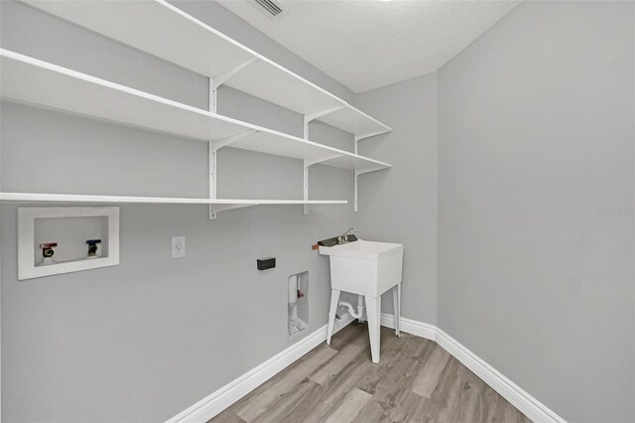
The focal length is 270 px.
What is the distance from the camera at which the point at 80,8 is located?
0.96 meters

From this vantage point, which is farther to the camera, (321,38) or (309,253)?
(309,253)

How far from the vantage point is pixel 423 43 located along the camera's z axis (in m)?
1.93

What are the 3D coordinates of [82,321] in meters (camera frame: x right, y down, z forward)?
(-0.92, 0.43, 1.07)

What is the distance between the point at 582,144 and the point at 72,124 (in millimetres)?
2194

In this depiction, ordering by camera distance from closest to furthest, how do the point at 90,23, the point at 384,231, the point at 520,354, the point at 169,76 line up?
the point at 90,23 < the point at 169,76 < the point at 520,354 < the point at 384,231

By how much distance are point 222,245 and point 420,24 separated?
1.84 m

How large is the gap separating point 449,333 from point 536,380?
2.31 feet

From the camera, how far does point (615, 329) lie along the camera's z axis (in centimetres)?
116

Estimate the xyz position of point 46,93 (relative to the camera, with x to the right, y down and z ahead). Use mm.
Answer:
(-869, -376, 868)

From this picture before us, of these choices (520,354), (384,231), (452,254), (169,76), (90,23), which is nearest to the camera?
(90,23)

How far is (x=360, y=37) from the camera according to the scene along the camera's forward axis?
185 cm

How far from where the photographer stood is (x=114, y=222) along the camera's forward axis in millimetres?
1134

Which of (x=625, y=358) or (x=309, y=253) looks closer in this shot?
(x=625, y=358)

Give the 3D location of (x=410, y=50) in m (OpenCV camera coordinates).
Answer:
(0.69, -1.20, 2.01)

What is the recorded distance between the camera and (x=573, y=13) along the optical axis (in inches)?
51.2

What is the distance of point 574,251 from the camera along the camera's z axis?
4.33ft

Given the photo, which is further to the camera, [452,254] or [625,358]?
[452,254]

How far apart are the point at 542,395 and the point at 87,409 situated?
2.17 meters

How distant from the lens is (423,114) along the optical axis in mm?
2391

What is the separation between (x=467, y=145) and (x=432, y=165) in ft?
1.27

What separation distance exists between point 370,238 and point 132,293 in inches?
79.6

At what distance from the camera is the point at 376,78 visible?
2.46 meters
